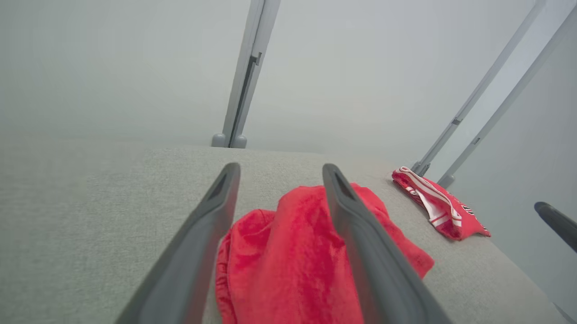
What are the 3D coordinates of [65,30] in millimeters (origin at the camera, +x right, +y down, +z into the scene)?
(-457, -257, 426)

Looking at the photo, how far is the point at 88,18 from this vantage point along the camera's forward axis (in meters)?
0.430

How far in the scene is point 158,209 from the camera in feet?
0.809

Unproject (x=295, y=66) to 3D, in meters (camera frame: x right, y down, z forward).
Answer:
(0.023, -0.264, 0.655)

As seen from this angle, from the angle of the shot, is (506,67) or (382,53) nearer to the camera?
(382,53)

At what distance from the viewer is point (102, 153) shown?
30.2 centimetres

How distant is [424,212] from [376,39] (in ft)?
1.800

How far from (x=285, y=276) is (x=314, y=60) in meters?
0.628

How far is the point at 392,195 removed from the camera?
0.454 meters

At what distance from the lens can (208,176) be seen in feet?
1.057

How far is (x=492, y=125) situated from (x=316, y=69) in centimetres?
94.2

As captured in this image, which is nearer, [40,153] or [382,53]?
[40,153]

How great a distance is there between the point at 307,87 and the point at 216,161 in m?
0.454

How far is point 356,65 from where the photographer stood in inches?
28.51

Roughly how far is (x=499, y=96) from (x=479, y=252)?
94.8 cm

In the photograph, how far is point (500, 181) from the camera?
101.0 centimetres

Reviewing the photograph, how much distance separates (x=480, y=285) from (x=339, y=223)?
0.405 m

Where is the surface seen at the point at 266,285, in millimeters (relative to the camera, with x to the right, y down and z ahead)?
(-16, 100, 167)

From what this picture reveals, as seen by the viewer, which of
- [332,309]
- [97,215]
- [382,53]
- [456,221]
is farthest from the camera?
[382,53]

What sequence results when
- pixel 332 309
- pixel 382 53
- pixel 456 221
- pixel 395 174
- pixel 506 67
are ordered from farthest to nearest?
pixel 506 67 > pixel 382 53 > pixel 395 174 > pixel 456 221 > pixel 332 309

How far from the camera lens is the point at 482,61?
928mm

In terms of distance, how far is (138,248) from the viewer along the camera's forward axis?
0.668 ft
